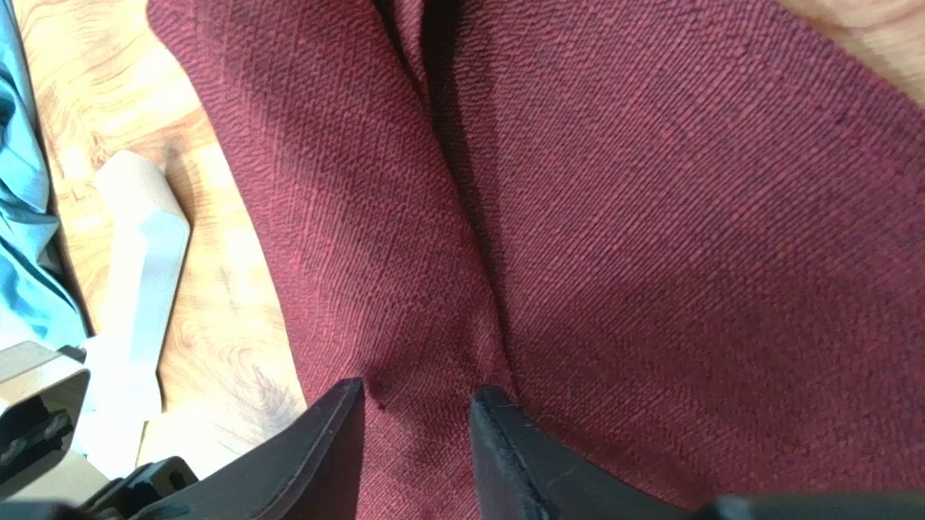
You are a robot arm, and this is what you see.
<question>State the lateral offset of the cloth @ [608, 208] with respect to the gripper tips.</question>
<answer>1.3 inches right</answer>
